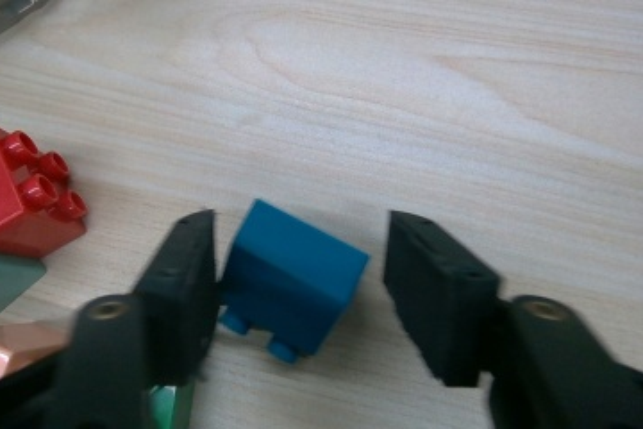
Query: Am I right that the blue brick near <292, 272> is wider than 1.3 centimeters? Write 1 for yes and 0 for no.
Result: 1
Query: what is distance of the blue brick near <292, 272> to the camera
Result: 8.5 centimeters
